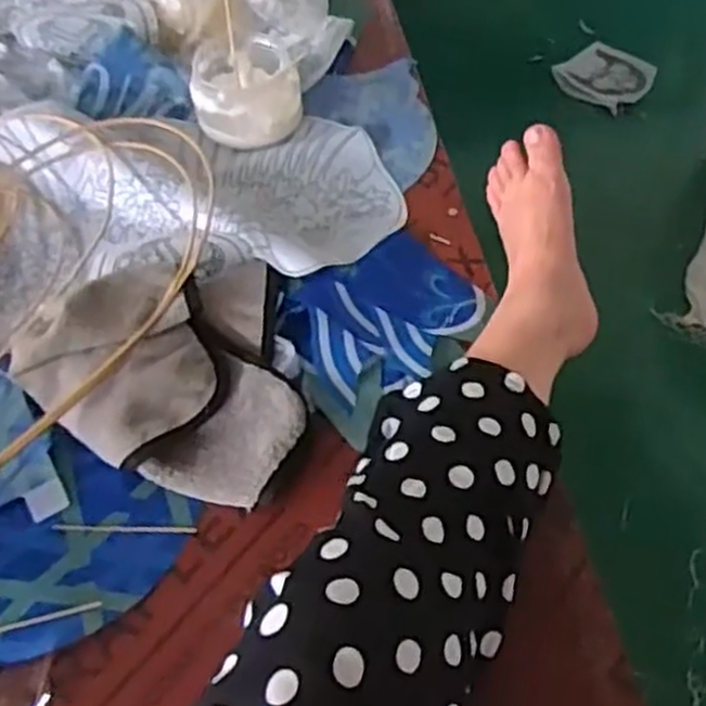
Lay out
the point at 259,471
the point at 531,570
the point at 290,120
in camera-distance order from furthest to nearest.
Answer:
the point at 290,120
the point at 259,471
the point at 531,570

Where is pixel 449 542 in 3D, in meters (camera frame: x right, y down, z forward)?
(0.061, 0.118, 0.528)

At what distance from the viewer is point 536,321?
682 mm

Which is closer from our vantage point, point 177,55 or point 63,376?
point 63,376

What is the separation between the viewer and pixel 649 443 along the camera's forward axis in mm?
2084

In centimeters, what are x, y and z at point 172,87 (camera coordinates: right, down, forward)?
(-19.4, -28.9, 92.2)

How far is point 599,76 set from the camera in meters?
1.95

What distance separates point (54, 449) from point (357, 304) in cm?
27.4

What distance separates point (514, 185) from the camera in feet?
2.40

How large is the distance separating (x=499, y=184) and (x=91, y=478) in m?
0.42

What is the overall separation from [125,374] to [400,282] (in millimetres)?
253

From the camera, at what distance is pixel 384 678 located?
1.484ft

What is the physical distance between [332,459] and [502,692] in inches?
8.86

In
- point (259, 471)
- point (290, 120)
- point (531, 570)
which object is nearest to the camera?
point (531, 570)

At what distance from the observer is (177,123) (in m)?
0.91

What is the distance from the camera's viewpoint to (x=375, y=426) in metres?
0.69

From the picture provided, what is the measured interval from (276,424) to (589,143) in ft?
4.82

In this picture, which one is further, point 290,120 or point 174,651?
point 290,120

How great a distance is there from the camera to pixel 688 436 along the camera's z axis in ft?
6.40

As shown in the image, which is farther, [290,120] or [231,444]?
[290,120]

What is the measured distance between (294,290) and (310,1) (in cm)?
39.1

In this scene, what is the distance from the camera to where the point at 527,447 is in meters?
0.60

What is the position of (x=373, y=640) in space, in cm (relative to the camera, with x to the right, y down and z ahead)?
(1.2, 15.2, 45.6)
